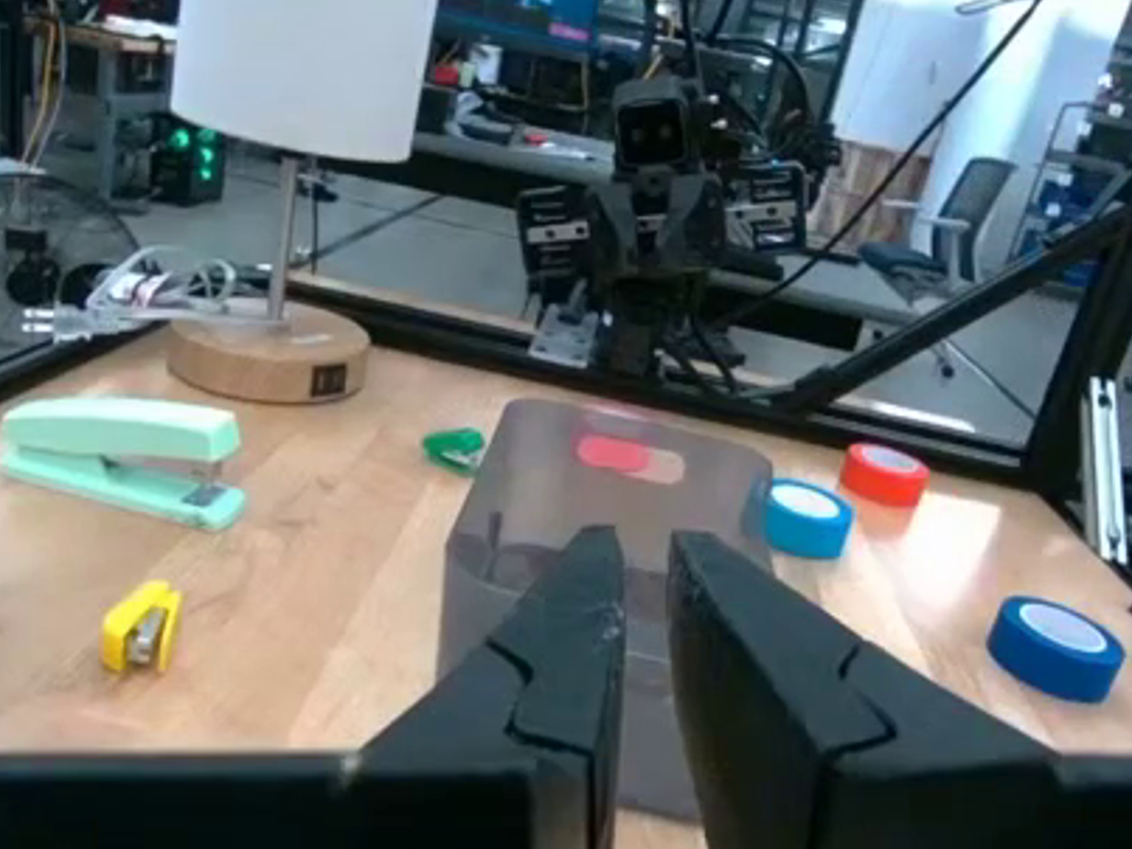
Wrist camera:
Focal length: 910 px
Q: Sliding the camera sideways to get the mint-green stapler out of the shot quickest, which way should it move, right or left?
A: right
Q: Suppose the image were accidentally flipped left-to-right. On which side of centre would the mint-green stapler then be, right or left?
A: right
